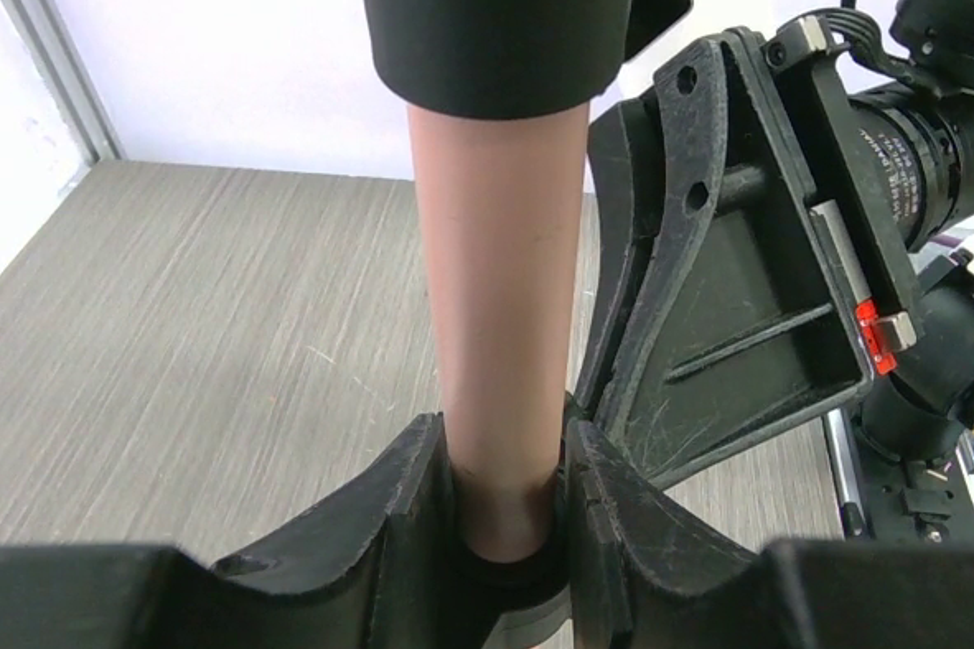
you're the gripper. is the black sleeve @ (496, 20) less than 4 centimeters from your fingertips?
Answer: no
